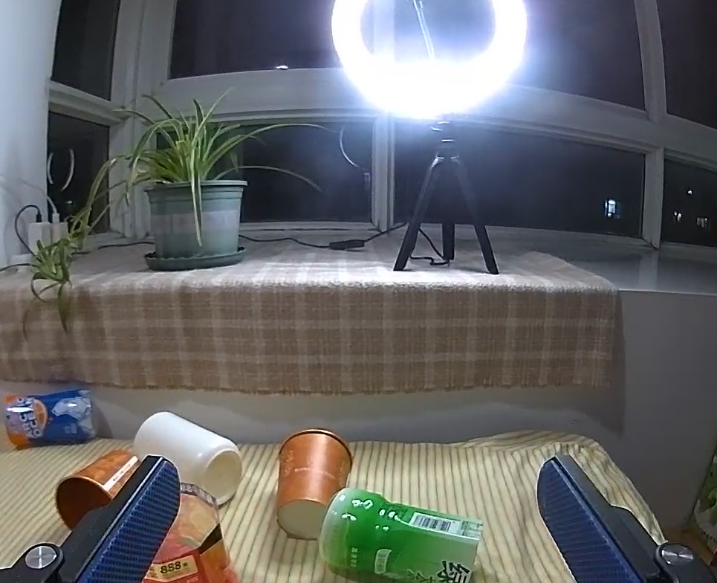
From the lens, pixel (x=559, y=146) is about 1.244 m away.
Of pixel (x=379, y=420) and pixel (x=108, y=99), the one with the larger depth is pixel (x=108, y=99).
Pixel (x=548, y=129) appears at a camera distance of 1.206 m.
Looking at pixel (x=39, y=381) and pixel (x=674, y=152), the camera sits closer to pixel (x=39, y=381).
